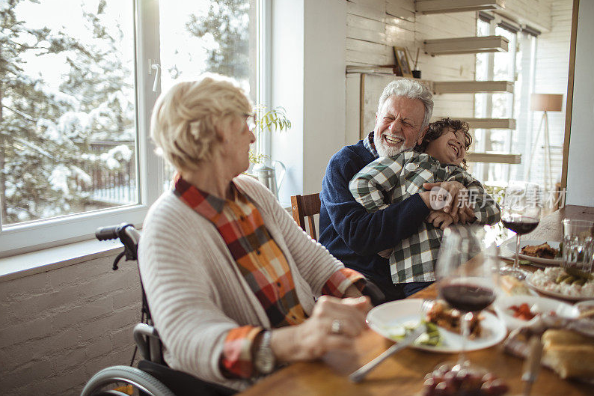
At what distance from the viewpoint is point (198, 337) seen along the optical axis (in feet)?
3.32

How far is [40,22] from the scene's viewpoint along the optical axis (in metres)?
2.17

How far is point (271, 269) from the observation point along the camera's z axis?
4.49 feet

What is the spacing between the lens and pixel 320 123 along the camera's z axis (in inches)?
140

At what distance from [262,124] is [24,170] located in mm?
1584

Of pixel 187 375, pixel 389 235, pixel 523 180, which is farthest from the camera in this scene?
pixel 523 180

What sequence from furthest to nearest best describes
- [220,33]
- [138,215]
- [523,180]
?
[523,180]
[220,33]
[138,215]

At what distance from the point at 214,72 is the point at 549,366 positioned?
8.55ft

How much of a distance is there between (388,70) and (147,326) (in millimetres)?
3068

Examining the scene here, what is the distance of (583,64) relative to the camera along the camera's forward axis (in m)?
3.49

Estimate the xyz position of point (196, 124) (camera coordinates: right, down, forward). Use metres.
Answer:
(-0.24, -0.18, 1.23)

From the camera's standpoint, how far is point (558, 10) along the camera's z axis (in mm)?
8029

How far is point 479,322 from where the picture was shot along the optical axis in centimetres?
107

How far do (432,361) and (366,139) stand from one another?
1.35m

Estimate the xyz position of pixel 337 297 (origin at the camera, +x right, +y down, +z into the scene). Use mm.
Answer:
(121, 302, 1548)

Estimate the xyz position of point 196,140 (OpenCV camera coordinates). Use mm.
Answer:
(-245, -140, 1243)

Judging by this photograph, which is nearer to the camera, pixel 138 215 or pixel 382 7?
pixel 138 215

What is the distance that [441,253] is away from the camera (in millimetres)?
909

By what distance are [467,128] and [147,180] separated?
1609 millimetres

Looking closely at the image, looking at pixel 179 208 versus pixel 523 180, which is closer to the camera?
pixel 179 208

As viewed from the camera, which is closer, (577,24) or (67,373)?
(67,373)

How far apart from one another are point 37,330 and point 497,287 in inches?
68.3

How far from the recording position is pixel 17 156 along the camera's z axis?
2.11 meters
